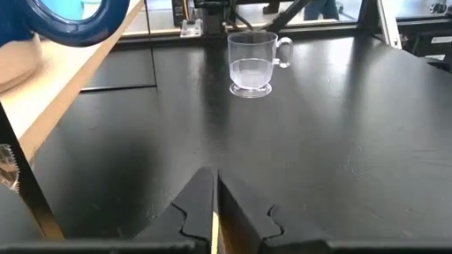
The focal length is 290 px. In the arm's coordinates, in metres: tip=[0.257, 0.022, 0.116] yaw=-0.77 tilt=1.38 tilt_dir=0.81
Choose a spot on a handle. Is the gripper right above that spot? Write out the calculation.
Handle: at (83, 33)
Spot straight below the gripper: below the image
Offset right in the image ≈ -0.065 m
Offset up in the image ≈ 0.077 m
Image right, in the arm's axes = (cos(yaw), sin(yaw)) = (cos(-0.77), sin(-0.77)) = (0.718, -0.696)
Image up, in the arm's axes = (-sin(yaw), cos(yaw)) = (0.696, 0.718)
Move = offset right × image right + offset up × image up = -0.065 × (0.718, -0.696) + 0.077 × (0.696, 0.718) = (0.007, 0.101) m
Target = tip + move = (0.257, 0.022) + (0.007, 0.101) = (0.264, 0.123) m
Length of the move = √(0.007² + 0.101²) = 0.101 m
Lined up (within 0.02 m)? 0.101 ≥ 0.02, so no
